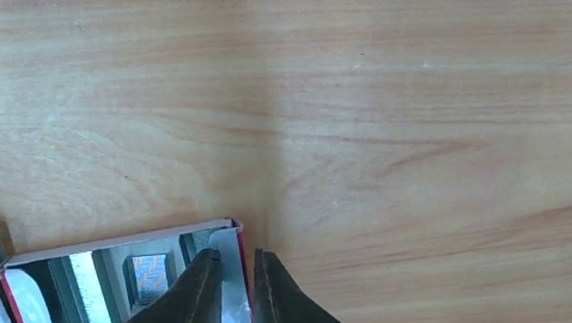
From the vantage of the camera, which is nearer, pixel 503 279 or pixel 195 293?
pixel 195 293

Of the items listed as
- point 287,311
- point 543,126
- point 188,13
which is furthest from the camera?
point 543,126

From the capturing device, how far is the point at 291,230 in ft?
0.503

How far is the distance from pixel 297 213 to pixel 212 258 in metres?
0.032

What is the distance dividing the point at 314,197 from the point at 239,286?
3.4 centimetres

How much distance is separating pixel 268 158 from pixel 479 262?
0.245 feet

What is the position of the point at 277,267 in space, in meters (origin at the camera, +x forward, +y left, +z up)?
(0.124, 0.002, -0.026)

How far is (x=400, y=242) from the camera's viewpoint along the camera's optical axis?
0.521 feet

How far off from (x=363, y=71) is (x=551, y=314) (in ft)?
0.339

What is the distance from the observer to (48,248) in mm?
146

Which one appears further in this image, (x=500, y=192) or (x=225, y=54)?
(x=500, y=192)

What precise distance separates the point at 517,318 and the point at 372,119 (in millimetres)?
85

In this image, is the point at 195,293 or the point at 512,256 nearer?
the point at 195,293

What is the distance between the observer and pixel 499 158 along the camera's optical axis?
0.510 ft

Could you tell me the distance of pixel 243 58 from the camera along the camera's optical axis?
0.139 metres

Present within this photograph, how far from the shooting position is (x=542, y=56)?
0.490 feet

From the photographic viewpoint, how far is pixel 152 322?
0.286 feet

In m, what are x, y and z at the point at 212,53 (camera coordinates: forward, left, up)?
(0.138, 0.020, 0.029)

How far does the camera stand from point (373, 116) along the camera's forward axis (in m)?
0.148

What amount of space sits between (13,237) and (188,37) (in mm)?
78

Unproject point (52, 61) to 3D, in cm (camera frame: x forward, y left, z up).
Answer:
(13.3, 6.2, 2.6)

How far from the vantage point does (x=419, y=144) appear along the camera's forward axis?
151 mm

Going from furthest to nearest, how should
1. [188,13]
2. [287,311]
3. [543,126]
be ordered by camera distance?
1. [543,126]
2. [188,13]
3. [287,311]
